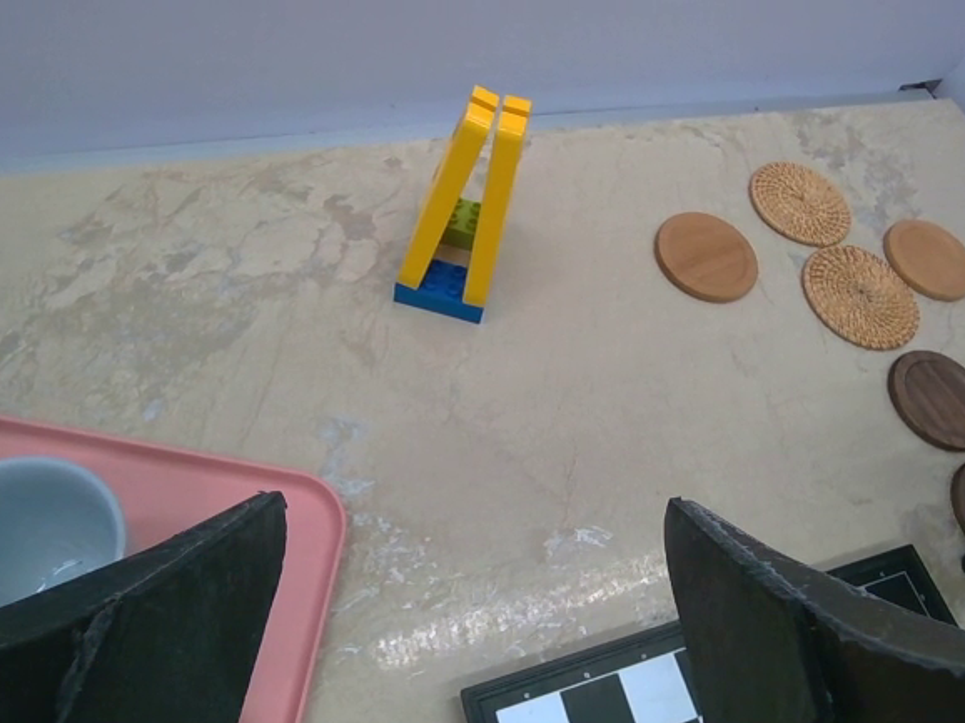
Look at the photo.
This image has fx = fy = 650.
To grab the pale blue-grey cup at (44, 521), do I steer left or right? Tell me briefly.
left
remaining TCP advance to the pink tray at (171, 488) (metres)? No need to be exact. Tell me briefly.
Around 0.13 m forward.
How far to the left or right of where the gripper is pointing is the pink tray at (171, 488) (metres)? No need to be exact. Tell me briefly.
Probably 0.19 m left.
